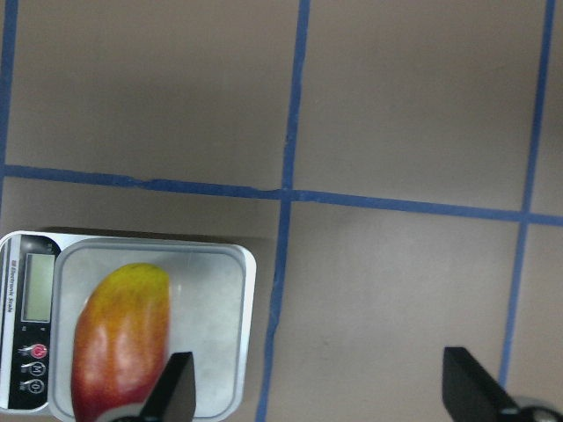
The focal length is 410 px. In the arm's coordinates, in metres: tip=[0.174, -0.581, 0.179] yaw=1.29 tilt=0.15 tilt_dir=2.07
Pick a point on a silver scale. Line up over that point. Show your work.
Silver scale: at (51, 270)
Going straight down, the gripper lands at: (275, 273)
Error right in the picture ~ -0.183 m
Error up in the picture ~ 0.013 m
Picture right, in the arm's axes = (cos(yaw), sin(yaw)) = (cos(1.29), sin(1.29)) = (0.277, 0.961)
Picture up, in the arm's axes = (-sin(yaw), cos(yaw)) = (-0.961, 0.277)
Move = error right * picture right + error up * picture up = -0.183 * (0.277, 0.961) + 0.013 * (-0.961, 0.277) = (-0.063, -0.172) m
Target = tip + move = (0.174, -0.581) + (-0.063, -0.172) = (0.111, -0.753) m
Length of the move = sqrt((-0.063)**2 + (-0.172)**2) = 0.183 m
Lined up to begin with (within 0.02 m)? 0.183 >= 0.02, so no
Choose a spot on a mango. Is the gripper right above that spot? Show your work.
Mango: at (120, 355)
Going straight down, the gripper lands at: (275, 273)
Error right in the picture ~ -0.116 m
Error up in the picture ~ -0.042 m
Picture right, in the arm's axes = (cos(yaw), sin(yaw)) = (cos(1.29), sin(1.29)) = (0.277, 0.961)
Picture up, in the arm's axes = (-sin(yaw), cos(yaw)) = (-0.961, 0.277)
Move = error right * picture right + error up * picture up = -0.116 * (0.277, 0.961) + (-0.042) * (-0.961, 0.277) = (0.008, -0.123) m
Target = tip + move = (0.174, -0.581) + (0.008, -0.123) = (0.182, -0.704) m
Length of the move = sqrt(0.008**2 + (-0.123)**2) = 0.123 m
Lined up (within 0.02 m)? 0.123 >= 0.02, so no
